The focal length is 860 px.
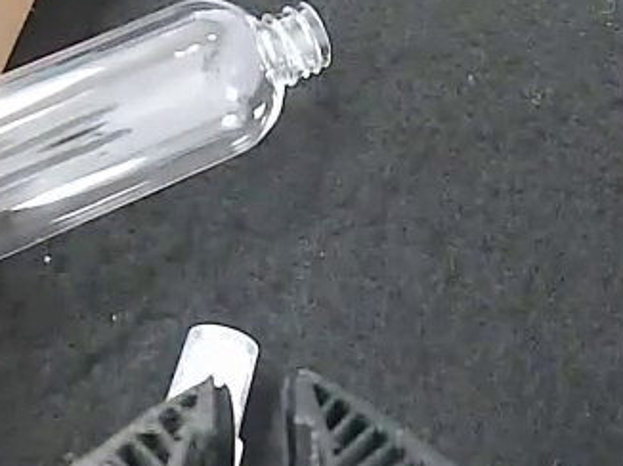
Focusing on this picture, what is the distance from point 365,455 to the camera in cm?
11.9

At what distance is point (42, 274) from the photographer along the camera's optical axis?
0.233 metres

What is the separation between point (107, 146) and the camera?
22.1 cm

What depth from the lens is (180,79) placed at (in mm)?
222

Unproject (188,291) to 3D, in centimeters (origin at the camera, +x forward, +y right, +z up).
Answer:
(22.7, -3.3, -1.5)

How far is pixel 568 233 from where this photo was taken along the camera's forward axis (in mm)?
229

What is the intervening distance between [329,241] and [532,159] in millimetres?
62

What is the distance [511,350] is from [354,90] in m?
0.093

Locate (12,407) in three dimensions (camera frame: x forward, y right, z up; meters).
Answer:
(0.213, -0.074, -0.044)

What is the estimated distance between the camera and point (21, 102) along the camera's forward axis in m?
0.218

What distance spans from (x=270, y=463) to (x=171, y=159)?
8.4 cm

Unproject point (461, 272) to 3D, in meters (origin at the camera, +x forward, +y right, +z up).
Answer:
(0.225, 0.039, -0.010)

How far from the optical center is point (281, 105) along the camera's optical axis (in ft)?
0.843

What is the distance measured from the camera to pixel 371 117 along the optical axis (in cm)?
25.3

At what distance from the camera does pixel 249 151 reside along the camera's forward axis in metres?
0.249

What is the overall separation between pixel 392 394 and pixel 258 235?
0.058 meters

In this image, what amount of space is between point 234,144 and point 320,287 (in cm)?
4.7

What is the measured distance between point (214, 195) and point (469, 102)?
0.079 meters
